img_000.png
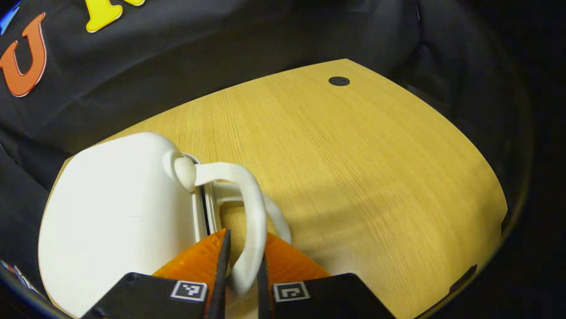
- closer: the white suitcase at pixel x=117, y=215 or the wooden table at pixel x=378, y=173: white suitcase
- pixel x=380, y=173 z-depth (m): 0.261
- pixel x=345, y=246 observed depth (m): 0.203
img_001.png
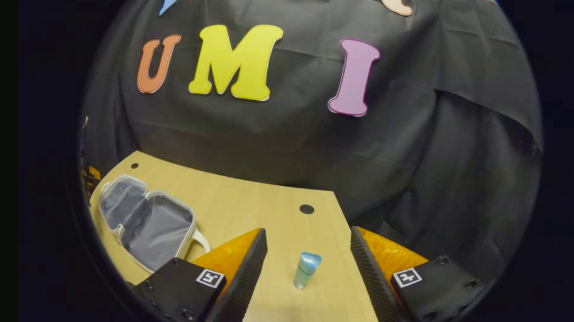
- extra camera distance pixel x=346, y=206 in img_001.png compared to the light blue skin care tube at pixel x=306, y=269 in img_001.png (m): 0.601
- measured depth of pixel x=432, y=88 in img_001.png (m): 0.694
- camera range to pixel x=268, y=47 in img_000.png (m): 0.404
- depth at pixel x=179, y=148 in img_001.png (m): 0.760
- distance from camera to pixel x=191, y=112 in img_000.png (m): 0.418
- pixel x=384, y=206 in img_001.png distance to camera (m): 0.963
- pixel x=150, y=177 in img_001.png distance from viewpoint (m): 0.679
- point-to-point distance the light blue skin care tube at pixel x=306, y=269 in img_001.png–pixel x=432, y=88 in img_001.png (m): 0.963
